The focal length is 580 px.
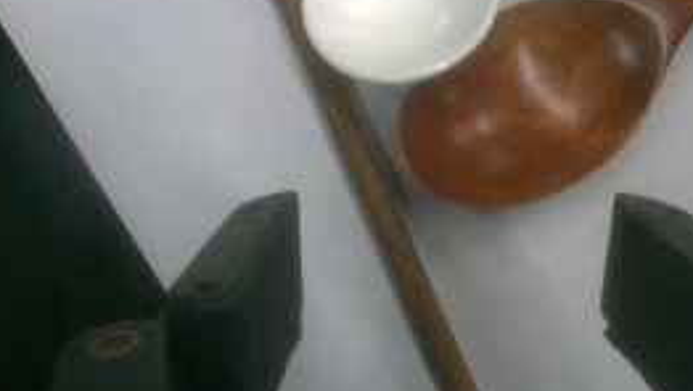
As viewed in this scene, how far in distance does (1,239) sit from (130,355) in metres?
0.135

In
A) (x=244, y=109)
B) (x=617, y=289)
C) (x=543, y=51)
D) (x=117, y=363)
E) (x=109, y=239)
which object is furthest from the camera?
(x=109, y=239)

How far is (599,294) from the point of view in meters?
0.131

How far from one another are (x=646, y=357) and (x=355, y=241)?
0.069 m

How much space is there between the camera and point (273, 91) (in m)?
0.139

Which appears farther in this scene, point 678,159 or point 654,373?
point 678,159

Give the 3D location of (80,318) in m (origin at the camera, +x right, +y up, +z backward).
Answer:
(-0.077, -0.036, -0.175)

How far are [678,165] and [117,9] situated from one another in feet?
0.459

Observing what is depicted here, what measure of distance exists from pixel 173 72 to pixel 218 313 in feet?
0.286

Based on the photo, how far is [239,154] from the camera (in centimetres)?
13.8

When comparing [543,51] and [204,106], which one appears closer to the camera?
[543,51]

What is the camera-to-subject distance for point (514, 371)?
131 mm

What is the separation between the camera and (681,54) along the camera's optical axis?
0.438ft

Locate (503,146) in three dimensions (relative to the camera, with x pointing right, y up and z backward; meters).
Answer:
(0.032, 0.010, -0.114)

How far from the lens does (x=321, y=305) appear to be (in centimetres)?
13.5

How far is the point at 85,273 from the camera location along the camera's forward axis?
173mm

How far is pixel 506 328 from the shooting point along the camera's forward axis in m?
0.132

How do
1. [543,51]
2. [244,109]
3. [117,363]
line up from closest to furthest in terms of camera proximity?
[117,363]
[543,51]
[244,109]

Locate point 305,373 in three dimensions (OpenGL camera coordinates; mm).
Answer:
(-9, -41, -134)

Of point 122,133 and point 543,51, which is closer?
point 543,51

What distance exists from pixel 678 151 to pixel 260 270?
108 millimetres

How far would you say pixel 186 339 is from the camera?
7.0 cm

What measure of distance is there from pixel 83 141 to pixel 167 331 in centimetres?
8.5
